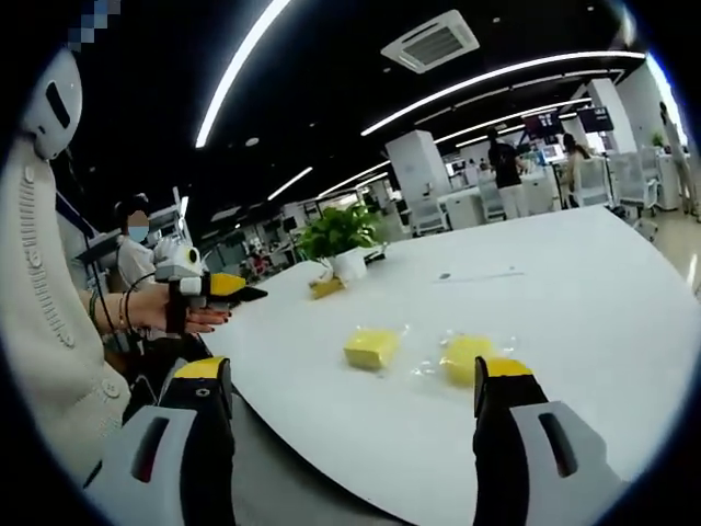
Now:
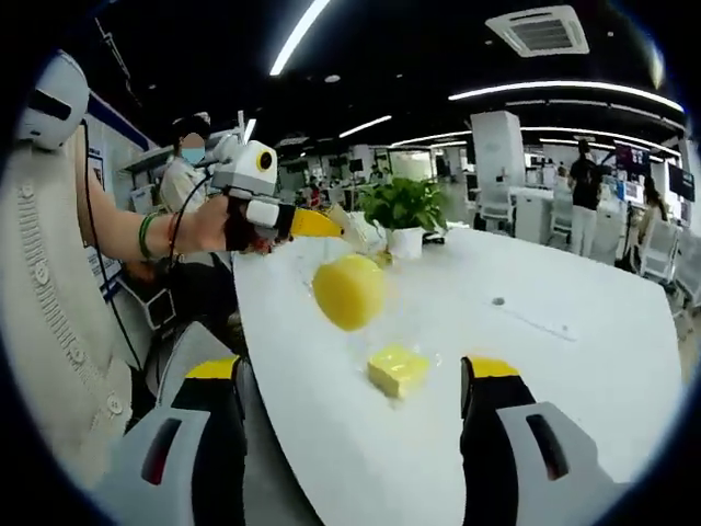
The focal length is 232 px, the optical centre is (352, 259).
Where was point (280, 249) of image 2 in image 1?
[237, 310]
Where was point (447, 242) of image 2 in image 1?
[388, 256]
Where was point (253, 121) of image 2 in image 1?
[186, 198]
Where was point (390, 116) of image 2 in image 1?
[311, 167]
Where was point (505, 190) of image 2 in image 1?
[433, 201]
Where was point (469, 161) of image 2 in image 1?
[394, 189]
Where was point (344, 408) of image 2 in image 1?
[337, 394]
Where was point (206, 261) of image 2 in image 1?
[173, 336]
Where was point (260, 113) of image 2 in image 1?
[191, 189]
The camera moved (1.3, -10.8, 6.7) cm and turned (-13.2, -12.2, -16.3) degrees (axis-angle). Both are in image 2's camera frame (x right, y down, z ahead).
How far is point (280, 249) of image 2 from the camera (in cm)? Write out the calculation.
Same point in image 1: (237, 310)
Lens distortion: too large to triangulate
Estimated depth ≈ 132.0 cm
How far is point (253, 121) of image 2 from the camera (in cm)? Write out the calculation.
Same point in image 1: (186, 198)
Lens distortion: too large to triangulate
Estimated depth ≈ 364.7 cm
